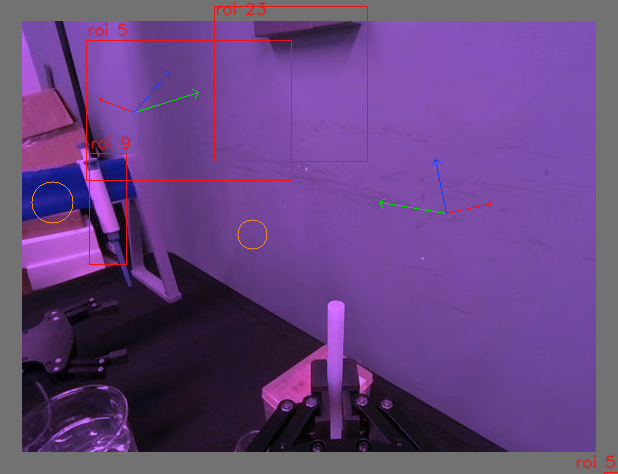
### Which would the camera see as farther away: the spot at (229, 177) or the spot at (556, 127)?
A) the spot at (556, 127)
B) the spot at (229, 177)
B

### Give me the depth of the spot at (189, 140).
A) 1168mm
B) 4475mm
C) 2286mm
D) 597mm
A

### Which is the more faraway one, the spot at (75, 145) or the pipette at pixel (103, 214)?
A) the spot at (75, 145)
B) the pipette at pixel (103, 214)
A

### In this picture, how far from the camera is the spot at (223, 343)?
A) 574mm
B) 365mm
A

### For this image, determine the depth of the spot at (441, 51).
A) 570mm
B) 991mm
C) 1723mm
A

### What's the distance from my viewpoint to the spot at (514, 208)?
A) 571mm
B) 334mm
A

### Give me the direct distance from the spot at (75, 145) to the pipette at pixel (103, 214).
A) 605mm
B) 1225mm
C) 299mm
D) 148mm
B

